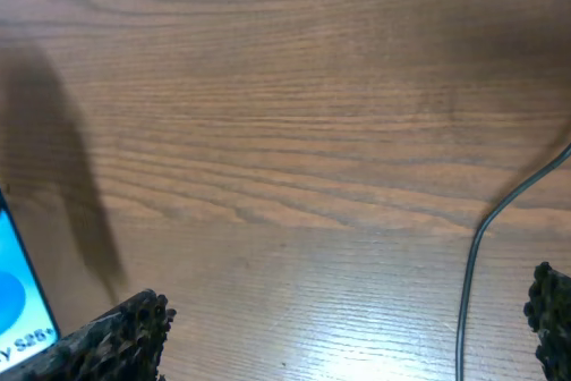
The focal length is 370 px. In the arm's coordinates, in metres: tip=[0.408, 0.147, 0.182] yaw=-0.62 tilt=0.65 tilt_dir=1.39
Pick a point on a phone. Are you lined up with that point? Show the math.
Phone: at (15, 326)
Spot straight below the gripper: (411, 262)
Error right in the picture ≈ -0.294 m
Error up in the picture ≈ -0.054 m
Picture right, in the arm's axes = (cos(yaw), sin(yaw)) = (cos(-0.62), sin(-0.62)) = (0.814, -0.581)
Picture up, in the arm's axes = (-sin(yaw), cos(yaw)) = (0.581, 0.814)
Move = error right × picture right + error up × picture up = -0.294 × (0.814, -0.581) + (-0.054) × (0.581, 0.814) = (-0.271, 0.127) m
Target = tip + move = (0.408, 0.147) + (-0.271, 0.127) = (0.137, 0.274) m
Length of the move = √((-0.271)² + 0.127²) = 0.299 m
Lined up (within 0.02 m)? 0.299 ≥ 0.02, so no
